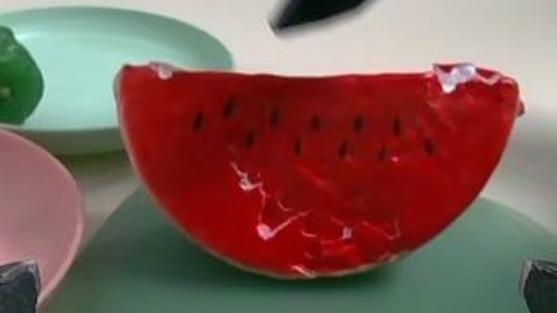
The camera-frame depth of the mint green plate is 0.499 m.
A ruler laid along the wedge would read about 0.139 m.
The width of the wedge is 0.078 m.
